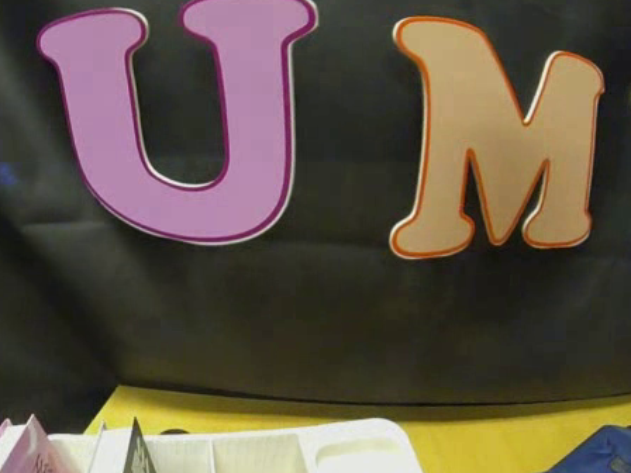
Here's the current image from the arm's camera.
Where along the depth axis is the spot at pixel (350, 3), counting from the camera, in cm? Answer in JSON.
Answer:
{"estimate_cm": 41.9}
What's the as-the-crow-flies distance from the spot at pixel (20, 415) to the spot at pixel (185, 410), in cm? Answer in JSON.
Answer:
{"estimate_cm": 28.9}
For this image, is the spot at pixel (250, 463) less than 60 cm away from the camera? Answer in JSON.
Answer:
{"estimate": true}
